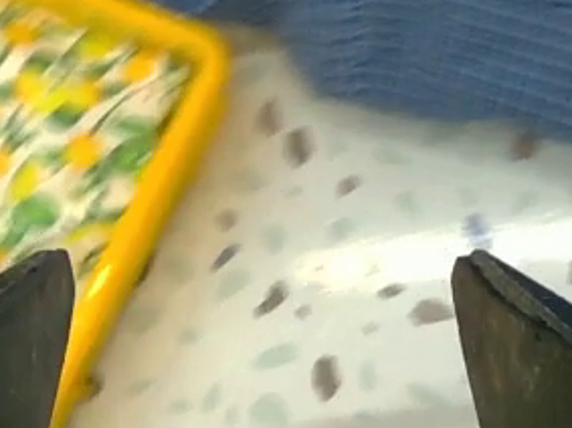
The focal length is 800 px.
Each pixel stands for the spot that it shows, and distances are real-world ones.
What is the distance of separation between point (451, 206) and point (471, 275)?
271 millimetres

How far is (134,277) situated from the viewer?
41.2 centimetres

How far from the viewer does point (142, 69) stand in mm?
415

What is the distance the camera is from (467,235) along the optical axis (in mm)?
399

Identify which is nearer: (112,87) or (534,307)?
(534,307)

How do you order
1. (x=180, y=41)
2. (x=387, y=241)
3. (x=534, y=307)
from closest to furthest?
1. (x=534, y=307)
2. (x=180, y=41)
3. (x=387, y=241)

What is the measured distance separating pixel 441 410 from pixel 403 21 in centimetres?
18.5

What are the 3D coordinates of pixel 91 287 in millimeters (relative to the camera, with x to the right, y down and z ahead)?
(-91, 34, 373)

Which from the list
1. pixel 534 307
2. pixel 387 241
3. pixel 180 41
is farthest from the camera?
pixel 387 241

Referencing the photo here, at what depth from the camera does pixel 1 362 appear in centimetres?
10.9

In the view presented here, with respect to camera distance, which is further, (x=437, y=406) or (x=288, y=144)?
(x=288, y=144)

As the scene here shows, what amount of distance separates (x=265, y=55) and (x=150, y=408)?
0.198 m

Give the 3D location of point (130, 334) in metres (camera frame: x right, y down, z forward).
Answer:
(-0.083, 0.063, 0.425)

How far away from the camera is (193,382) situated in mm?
414

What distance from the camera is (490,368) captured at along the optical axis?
12.6 cm

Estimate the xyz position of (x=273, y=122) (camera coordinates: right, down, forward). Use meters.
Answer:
(-0.007, -0.050, 0.428)

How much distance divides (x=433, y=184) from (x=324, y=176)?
56mm

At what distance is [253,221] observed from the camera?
422mm

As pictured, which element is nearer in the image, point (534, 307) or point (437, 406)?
point (534, 307)

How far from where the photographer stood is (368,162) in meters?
0.414

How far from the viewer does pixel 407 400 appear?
39.2 centimetres

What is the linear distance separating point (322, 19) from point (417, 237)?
0.396ft

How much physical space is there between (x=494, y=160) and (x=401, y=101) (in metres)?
0.066
